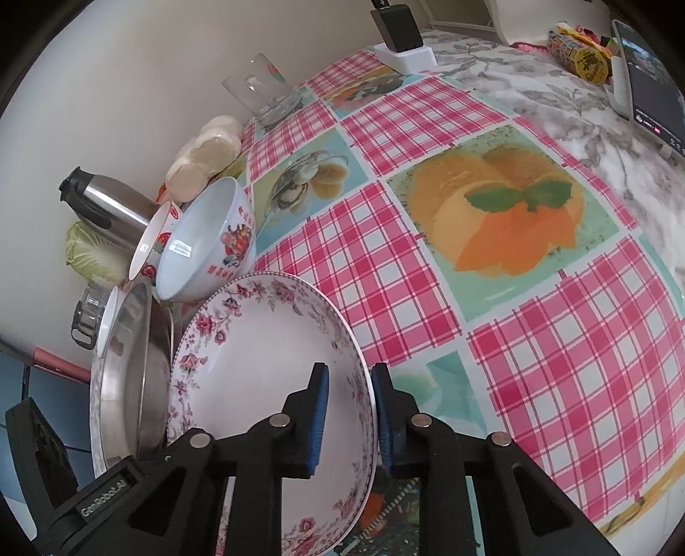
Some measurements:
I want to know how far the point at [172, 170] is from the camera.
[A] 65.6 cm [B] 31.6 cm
[B]
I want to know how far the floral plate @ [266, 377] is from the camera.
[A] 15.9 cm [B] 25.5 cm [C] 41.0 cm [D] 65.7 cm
[A]
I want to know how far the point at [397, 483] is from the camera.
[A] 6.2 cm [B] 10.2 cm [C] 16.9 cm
[B]
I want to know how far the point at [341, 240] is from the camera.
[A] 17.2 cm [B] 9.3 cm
[A]
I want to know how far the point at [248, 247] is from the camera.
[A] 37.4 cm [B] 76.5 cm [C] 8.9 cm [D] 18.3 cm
[D]
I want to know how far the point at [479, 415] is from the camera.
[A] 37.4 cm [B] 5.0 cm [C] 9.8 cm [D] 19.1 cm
[C]
